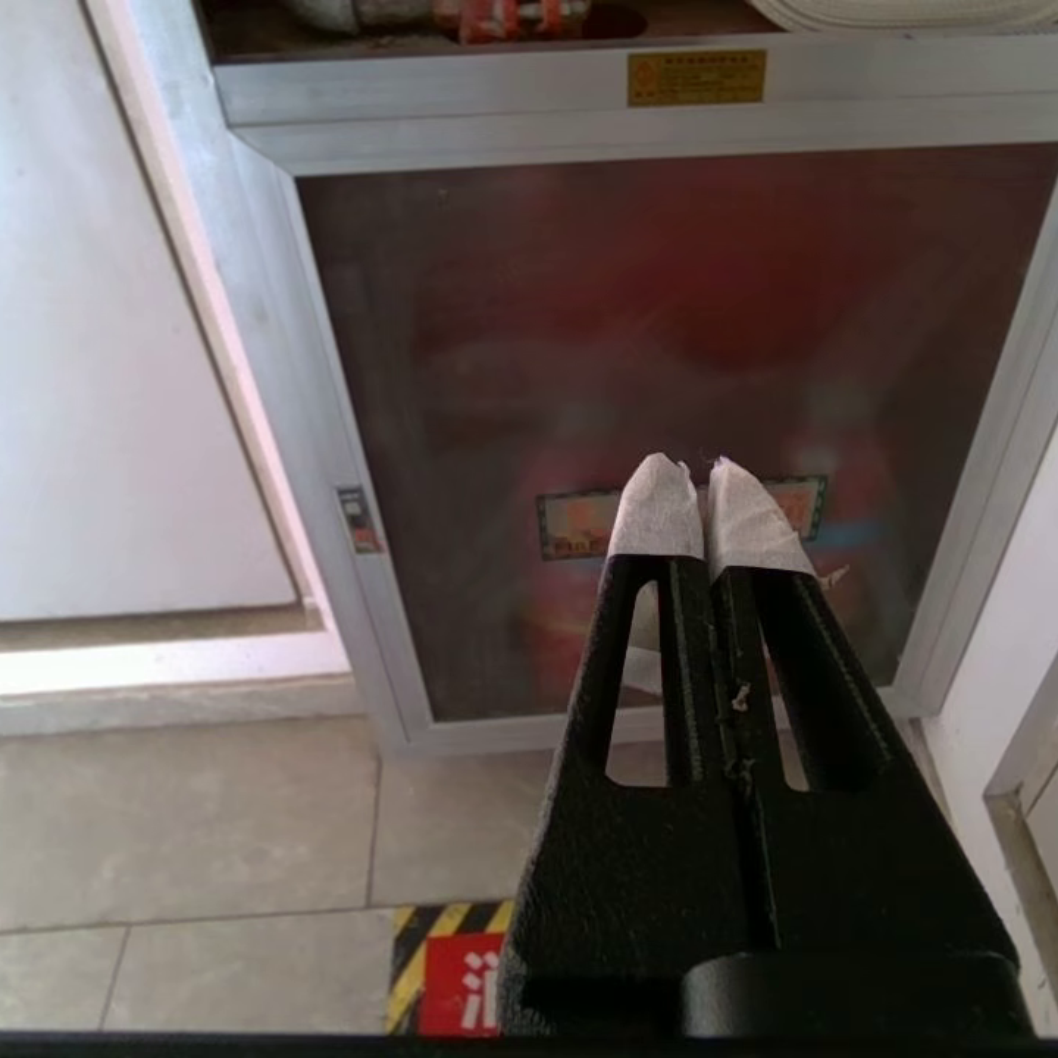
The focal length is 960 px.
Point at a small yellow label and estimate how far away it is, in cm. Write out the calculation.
Pixel: (676, 78)
Endpoints: (627, 80), (764, 76)
Apparent size = sqrt((764 - 627)^2 + (80 - 76)^2) = 137 px
Physical size: about 9.1 cm
Depth = focal length * physical size / apparent size = 960 * 9.1 / 137 = 63.8 cm
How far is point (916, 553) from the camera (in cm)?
100.2
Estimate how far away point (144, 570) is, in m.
1.231
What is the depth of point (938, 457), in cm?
90.3
